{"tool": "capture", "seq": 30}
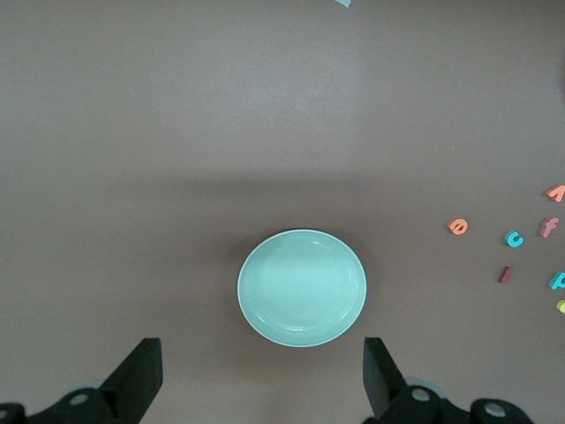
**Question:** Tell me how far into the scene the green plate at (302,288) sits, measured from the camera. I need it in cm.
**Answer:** 54.4

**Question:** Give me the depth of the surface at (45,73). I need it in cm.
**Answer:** 46.1

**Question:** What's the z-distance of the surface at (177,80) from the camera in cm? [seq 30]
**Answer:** 46.7

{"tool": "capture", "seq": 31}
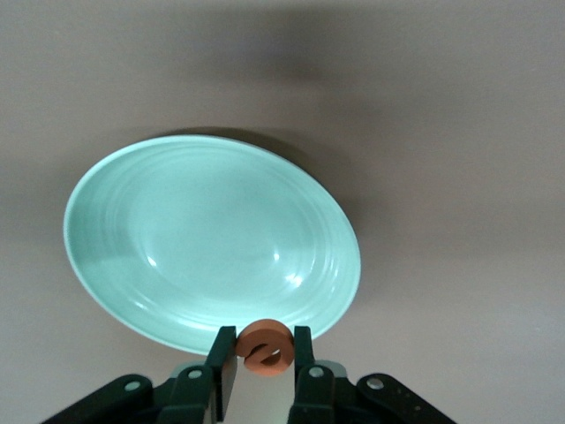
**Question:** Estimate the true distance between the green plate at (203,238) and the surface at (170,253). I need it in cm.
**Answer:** 3.0

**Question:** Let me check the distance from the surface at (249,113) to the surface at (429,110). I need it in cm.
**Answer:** 10.0

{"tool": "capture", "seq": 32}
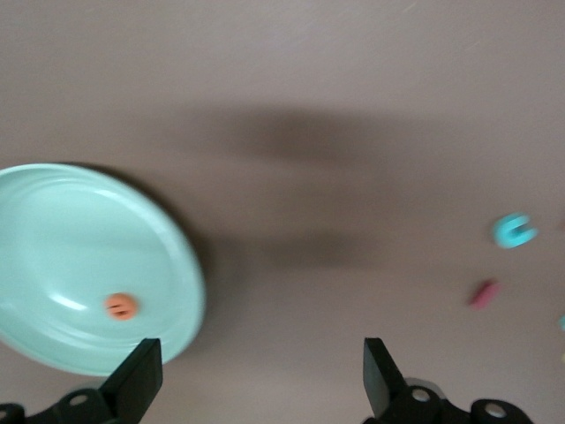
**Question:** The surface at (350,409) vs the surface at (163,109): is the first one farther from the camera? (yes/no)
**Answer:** Yes.

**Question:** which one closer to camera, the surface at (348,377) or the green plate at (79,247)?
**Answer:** green plate at (79,247)

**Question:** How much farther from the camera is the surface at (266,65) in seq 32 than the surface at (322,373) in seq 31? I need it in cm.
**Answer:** 11.0

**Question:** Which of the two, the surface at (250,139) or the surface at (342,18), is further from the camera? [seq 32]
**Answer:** surface at (250,139)

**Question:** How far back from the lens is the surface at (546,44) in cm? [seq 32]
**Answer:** 21.5

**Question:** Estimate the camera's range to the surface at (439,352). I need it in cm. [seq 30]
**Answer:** 58.6

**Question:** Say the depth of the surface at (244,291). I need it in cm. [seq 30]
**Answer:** 52.8

